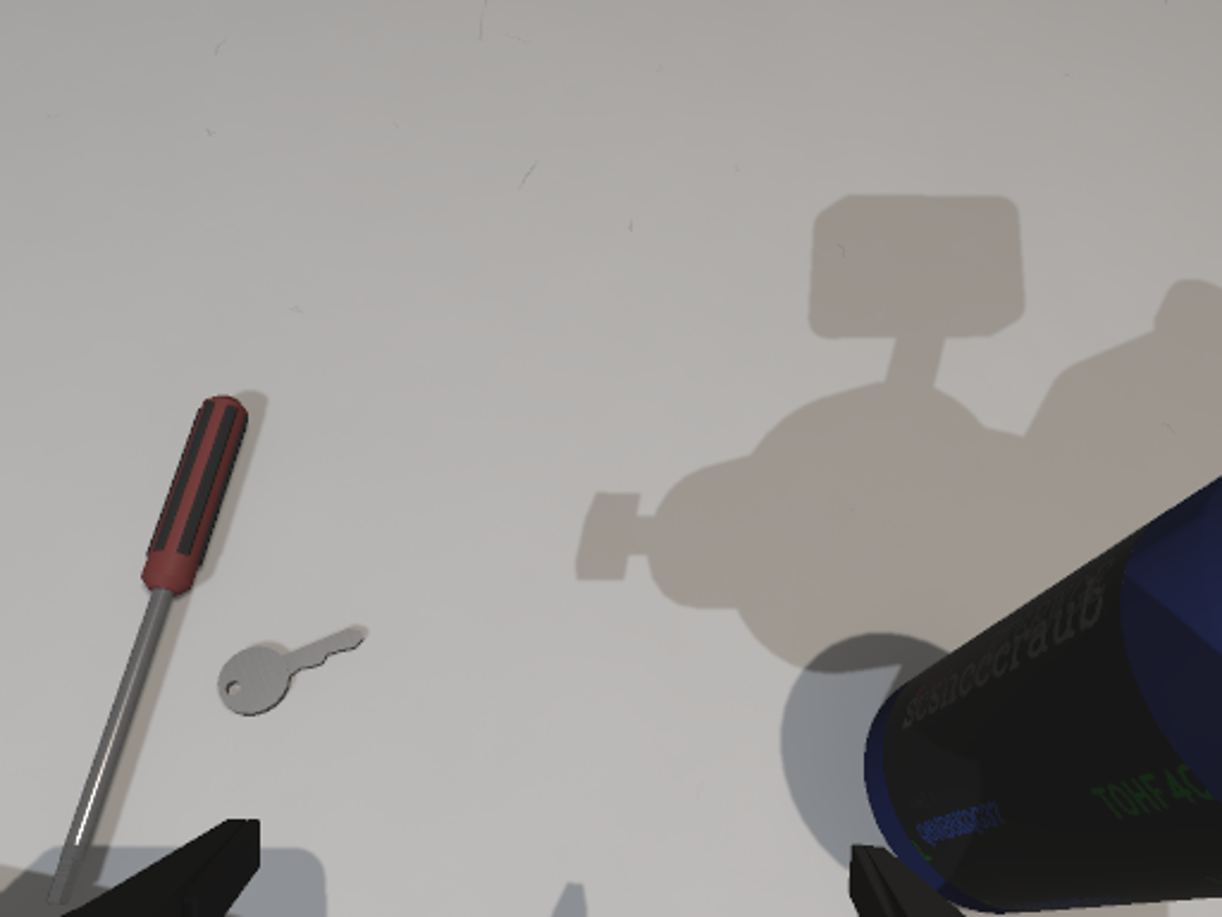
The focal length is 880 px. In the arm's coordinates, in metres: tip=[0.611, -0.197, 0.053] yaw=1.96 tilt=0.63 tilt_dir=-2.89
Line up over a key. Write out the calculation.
Key: pixel (275, 672)
Where the gripper would land if it went straight down: (524, 902)
Offset right in the picture ≈ -0.078 m
Offset up in the picture ≈ 0.056 m
Picture right, in the arm's axes = (cos(yaw), sin(yaw)) = (cos(1.96), sin(1.96)) = (-0.379, 0.925)
Picture up, in the arm's axes = (-sin(yaw), cos(yaw)) = (-0.925, -0.379)
Move = offset right × picture right + offset up × picture up = -0.078 × (-0.379, 0.925) + 0.056 × (-0.925, -0.379) = (-0.022, -0.093) m
Target = tip + move = (0.611, -0.197) + (-0.022, -0.093) = (0.589, -0.290) m
Length of the move = √((-0.022)² + (-0.093)²) = 0.096 m
Lined up already (within 0.02 m)? 0.096 ≥ 0.02, so no
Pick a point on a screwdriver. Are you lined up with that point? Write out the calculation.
Screwdriver: pixel (165, 581)
Where the gripper would land if it went straight down: (524, 902)
Offset right in the picture ≈ -0.111 m
Offset up in the picture ≈ 0.077 m
Picture right, in the arm's axes = (cos(yaw), sin(yaw)) = (cos(1.96), sin(1.96)) = (-0.379, 0.925)
Picture up, in the arm's axes = (-sin(yaw), cos(yaw)) = (-0.925, -0.379)
Move = offset right × picture right + offset up × picture up = -0.111 × (-0.379, 0.925) + 0.077 × (-0.925, -0.379) = (-0.029, -0.132) m
Target = tip + move = (0.611, -0.197) + (-0.029, -0.132) = (0.582, -0.329) m
Length of the move = √((-0.029)² + (-0.132)²) = 0.135 m
Lined up (within 0.02 m)? 0.135 ≥ 0.02, so no
